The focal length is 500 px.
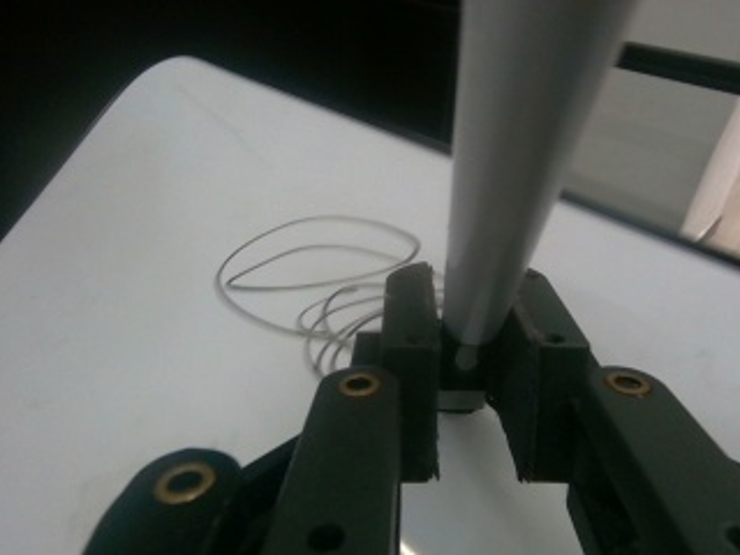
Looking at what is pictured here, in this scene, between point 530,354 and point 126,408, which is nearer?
point 530,354

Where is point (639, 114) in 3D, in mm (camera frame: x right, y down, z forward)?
(714, -433, 1266)

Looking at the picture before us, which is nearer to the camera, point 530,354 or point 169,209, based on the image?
point 530,354

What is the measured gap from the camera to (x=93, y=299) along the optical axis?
19.5 cm

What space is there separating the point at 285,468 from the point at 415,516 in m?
0.056

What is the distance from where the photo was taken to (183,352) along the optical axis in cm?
16.4

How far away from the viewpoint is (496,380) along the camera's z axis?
9.0cm

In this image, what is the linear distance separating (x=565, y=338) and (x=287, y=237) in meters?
0.108

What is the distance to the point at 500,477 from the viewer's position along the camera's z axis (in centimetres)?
10.7

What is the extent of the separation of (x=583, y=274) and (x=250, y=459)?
99 millimetres

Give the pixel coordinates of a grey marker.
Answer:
[519, 149]

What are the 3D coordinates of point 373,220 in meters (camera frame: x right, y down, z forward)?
(0.001, -0.017, 0.151)

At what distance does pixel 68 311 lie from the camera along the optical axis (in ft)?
0.653

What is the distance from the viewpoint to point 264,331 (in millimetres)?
152

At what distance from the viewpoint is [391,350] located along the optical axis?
0.077 m

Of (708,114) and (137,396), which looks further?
(708,114)

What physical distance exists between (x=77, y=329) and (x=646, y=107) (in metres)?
1.421

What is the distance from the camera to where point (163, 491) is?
0.189 ft
